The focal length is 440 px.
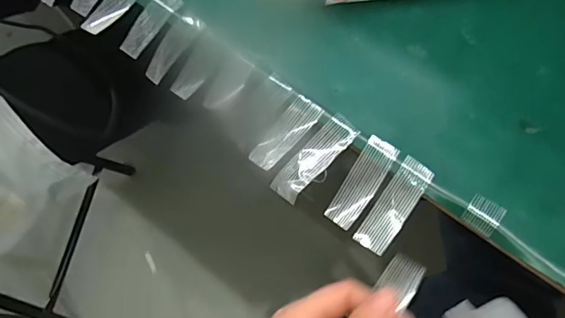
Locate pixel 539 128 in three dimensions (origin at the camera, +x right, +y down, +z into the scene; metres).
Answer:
(0.162, -0.019, 0.259)

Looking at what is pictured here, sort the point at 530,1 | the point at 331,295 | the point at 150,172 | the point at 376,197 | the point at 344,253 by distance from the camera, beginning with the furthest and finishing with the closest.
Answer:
the point at 150,172
the point at 344,253
the point at 530,1
the point at 376,197
the point at 331,295

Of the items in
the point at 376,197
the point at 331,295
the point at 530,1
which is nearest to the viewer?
the point at 331,295

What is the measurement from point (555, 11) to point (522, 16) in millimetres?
26

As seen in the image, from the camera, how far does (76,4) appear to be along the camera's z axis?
1.112ft

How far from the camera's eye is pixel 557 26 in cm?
28.4

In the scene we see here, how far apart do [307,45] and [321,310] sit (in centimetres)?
16.9

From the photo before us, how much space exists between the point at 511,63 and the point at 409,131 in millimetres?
88

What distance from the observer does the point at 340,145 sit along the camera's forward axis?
27.0cm

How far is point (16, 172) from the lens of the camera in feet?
1.808

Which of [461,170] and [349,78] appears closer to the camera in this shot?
[461,170]

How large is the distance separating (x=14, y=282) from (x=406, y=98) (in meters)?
1.019

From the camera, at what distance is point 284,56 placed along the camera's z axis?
295 mm

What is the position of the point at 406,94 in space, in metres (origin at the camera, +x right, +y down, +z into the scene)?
(0.080, -0.041, 0.274)

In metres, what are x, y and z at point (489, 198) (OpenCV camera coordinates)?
(0.122, 0.023, 0.246)

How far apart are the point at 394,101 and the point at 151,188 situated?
3.115ft

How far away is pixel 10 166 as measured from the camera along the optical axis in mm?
545

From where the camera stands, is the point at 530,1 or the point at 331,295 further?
the point at 530,1

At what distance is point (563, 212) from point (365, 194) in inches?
4.58

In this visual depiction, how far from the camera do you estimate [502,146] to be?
0.255m

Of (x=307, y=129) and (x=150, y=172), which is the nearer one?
(x=307, y=129)

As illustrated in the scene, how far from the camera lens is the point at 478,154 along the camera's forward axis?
10.07 inches

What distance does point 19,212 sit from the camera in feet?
2.008
